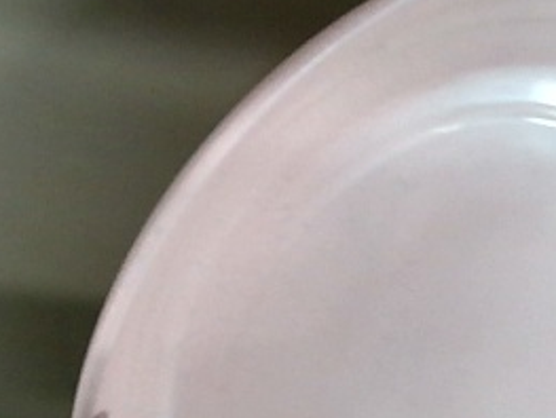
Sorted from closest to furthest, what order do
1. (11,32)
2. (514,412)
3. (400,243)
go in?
(11,32) < (400,243) < (514,412)

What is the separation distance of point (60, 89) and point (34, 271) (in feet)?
0.15

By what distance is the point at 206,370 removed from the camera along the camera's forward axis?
179 millimetres

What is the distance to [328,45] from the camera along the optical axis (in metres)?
0.15

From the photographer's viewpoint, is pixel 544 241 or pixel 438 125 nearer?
pixel 438 125

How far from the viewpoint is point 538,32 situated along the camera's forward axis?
0.549ft

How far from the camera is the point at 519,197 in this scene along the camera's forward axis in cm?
18.9

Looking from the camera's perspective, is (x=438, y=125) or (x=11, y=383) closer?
(x=438, y=125)

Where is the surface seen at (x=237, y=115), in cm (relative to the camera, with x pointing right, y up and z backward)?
(-0.8, 1.7, -14.8)

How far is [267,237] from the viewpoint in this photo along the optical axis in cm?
17.3

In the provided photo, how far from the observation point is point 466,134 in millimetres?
178

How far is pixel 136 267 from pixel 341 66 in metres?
0.05

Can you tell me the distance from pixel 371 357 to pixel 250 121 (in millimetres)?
71

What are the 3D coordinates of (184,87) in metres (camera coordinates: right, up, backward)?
(-0.021, 0.027, -0.179)

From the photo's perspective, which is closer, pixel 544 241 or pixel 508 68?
pixel 508 68

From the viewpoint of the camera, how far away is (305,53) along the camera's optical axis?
0.487 feet

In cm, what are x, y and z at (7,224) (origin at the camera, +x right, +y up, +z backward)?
(-6.2, -0.4, -18.1)

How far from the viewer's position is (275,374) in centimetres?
18.7

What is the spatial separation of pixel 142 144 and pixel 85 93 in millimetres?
17

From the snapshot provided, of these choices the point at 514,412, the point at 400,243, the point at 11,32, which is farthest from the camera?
the point at 514,412

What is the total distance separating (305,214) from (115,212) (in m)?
0.04

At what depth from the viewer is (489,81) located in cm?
17.3

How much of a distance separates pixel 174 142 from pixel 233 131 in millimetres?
37
